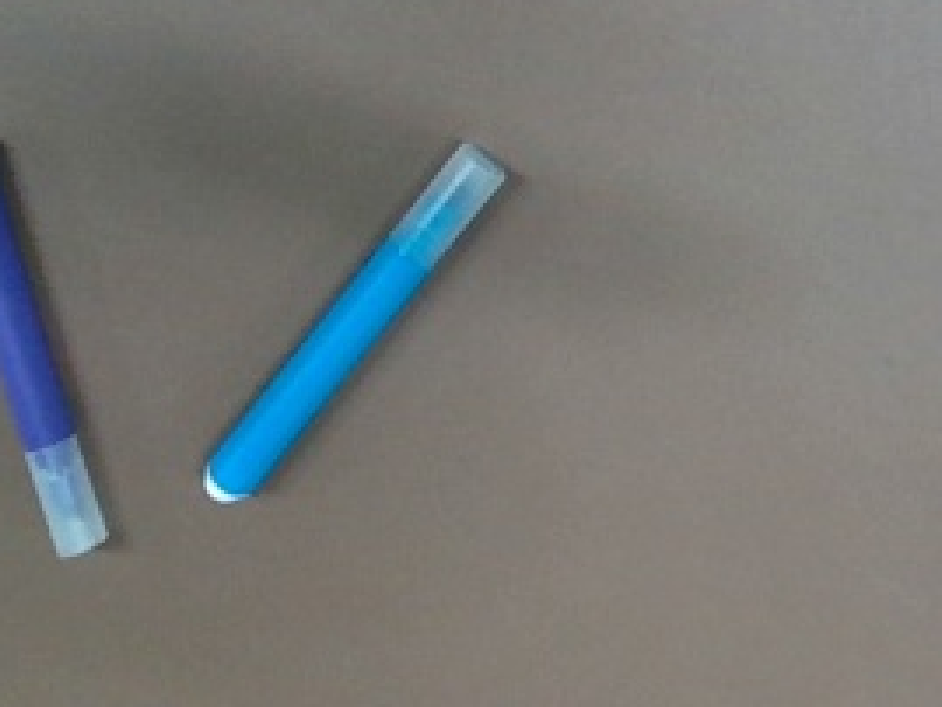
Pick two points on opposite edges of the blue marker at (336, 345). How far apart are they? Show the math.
Actual size ≈ 13.3 cm
Opposite edges: (214, 498), (487, 156)
Apparent size = √((487 − 214)² + (498 − 156)²) = 438 px
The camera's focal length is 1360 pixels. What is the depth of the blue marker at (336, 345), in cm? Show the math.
Depth = focal length × actual size ÷ apparent size = 1360 × 13.3 ÷ 438 = 41.3 cm
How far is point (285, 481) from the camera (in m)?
0.413
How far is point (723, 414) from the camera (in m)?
0.400
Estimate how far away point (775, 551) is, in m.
0.410
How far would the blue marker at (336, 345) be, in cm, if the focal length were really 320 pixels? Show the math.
Depth = focal length × actual size ÷ apparent size = 320 × 13.3 ÷ 438 = 9.7 cm
